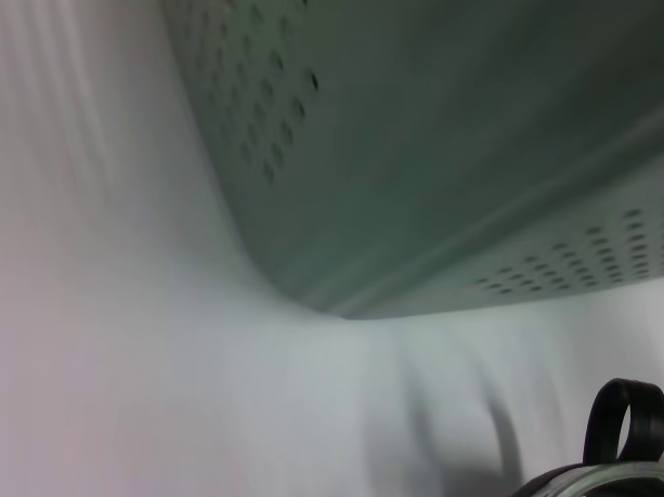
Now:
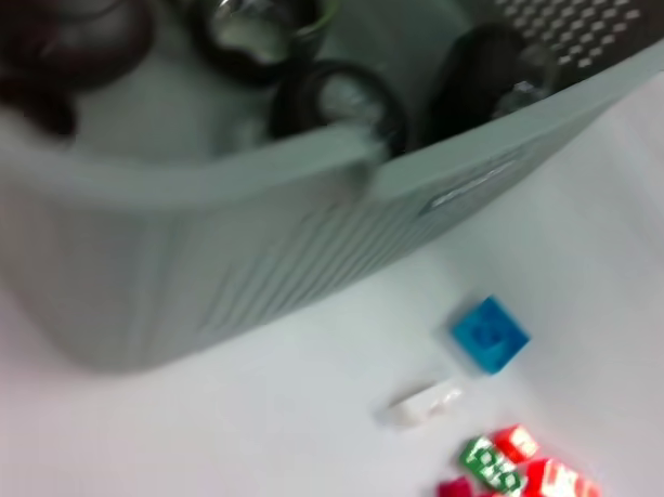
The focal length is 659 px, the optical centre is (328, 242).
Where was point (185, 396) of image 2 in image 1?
[388, 366]
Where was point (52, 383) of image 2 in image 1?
[230, 296]
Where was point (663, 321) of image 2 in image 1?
out of view
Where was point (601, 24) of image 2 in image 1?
out of view
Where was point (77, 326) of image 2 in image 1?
[336, 223]
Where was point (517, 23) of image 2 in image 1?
out of view
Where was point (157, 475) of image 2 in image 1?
[334, 463]
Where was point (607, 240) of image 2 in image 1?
out of view
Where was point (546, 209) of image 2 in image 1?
out of view
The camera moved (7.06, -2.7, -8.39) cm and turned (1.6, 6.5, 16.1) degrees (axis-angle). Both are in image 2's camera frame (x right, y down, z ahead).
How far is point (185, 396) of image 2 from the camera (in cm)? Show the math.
Same point in image 1: (388, 366)
Lens distortion: small
Without the rotation = (388, 366) rotated by (-1.6, -6.5, -16.1) degrees = (349, 373)
Shift in x = 349 - 185 = 164 px
Pixels from centre = 349 - 328 = 21 px
Depth = (focal length · move right - pixels from centre · move ahead) / shift = (659 · 7.06 - 21 · (-8.39)) / 164 = (4652.54 - (-176.19)) / 164 = 4828.73 / 164 = 29.4 cm
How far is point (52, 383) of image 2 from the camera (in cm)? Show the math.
Same point in image 1: (230, 296)
Lens distortion: small
Without the rotation = (230, 296) rotated by (-1.6, -6.5, -16.1) degrees = (175, 352)
Shift in x = 175 - 52 = 123 px
Pixels from centre = 175 - 328 = -153 px
Depth = (focal length · move right - pixels from centre · move ahead) / shift = (659 · 7.06 - (-153) · (-8.39)) / 123 = (4652.54 - 1283.67) / 123 = 3368.87 / 123 = 27.4 cm
